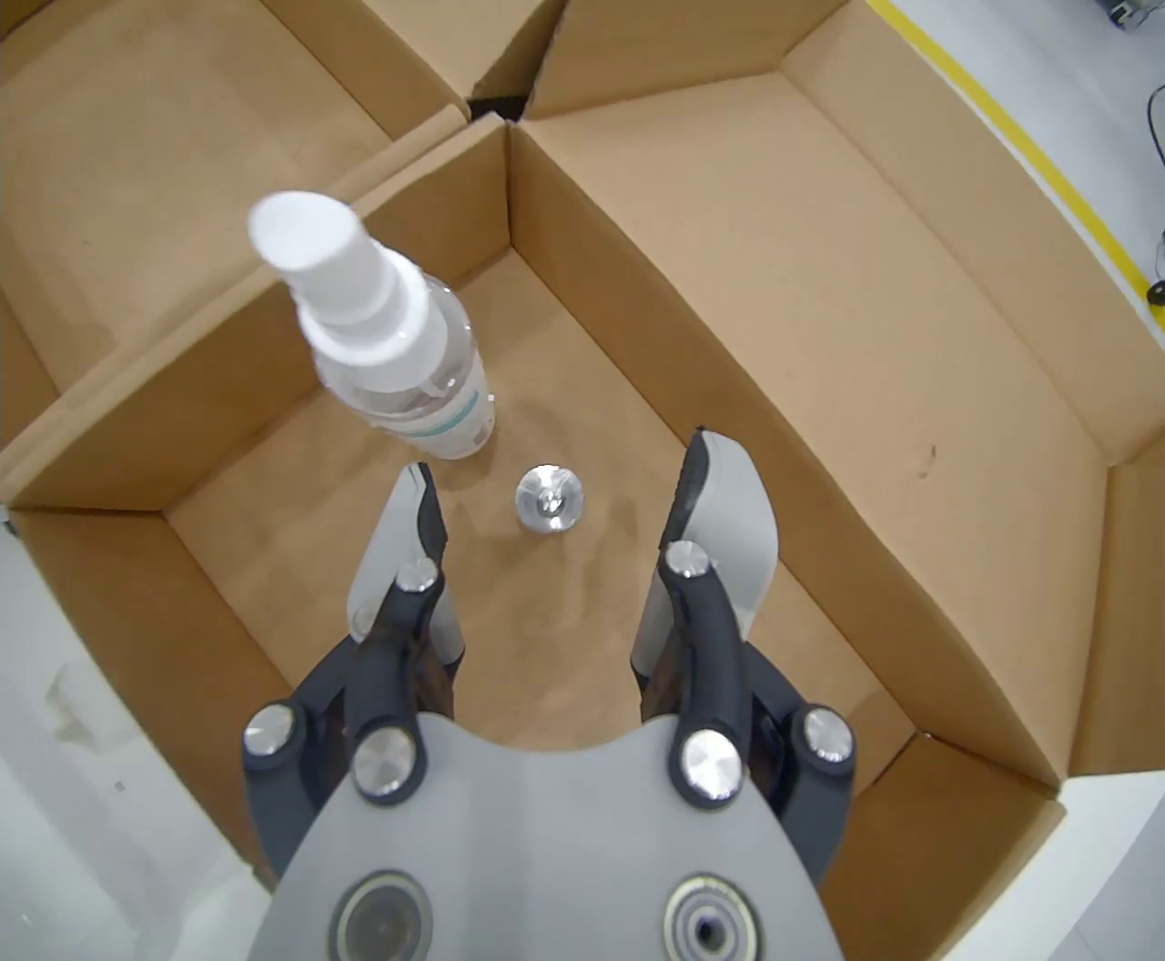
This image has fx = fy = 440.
Prompt: Does the width of the silver disc exceed 2 cm?
Response: yes

Prompt: Say the depth of the silver disc. [cm]
Response: 19.7 cm

